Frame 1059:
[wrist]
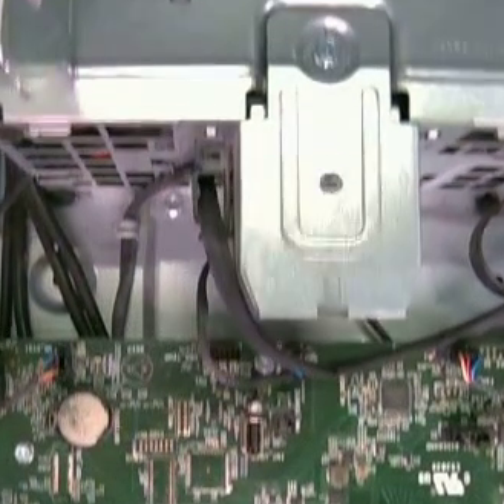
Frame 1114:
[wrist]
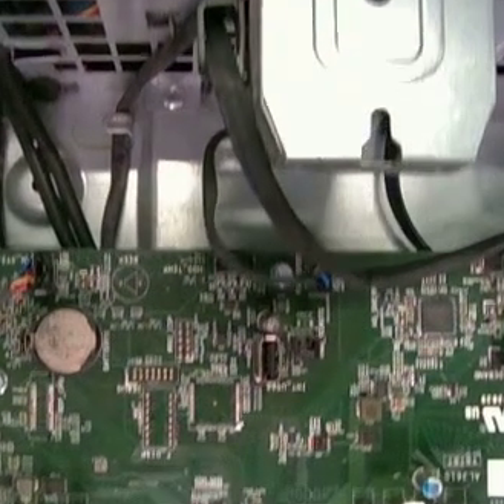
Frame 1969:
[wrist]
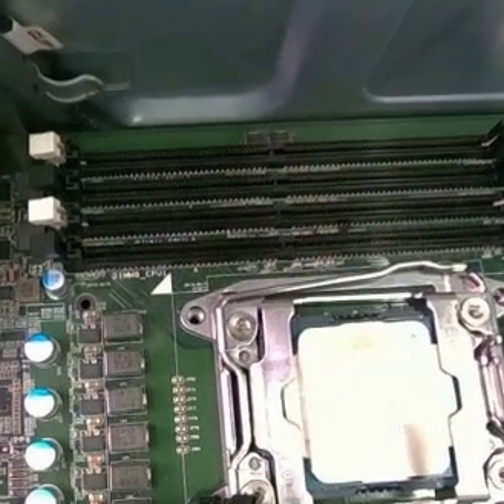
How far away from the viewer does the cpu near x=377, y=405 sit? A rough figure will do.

0.17 m.

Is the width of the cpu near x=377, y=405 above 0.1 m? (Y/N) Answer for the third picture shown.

N.

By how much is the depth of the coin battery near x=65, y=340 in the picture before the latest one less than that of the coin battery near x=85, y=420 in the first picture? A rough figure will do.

0.04 m.

